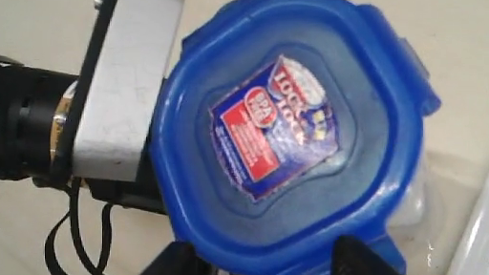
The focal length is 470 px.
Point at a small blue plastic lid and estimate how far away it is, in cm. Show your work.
Location: (290, 135)
Endpoints: (153, 119), (413, 174)
Size in pixels = √((413 − 153)² + (174 − 119)²) = 266 px
Actual size ≈ 7.9 cm
Depth = focal length × actual size / size in pixels = 470 × 7.9 / 266 = 14.0 cm
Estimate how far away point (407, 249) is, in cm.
28.1
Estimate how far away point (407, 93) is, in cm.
12.0
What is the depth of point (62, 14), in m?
0.474
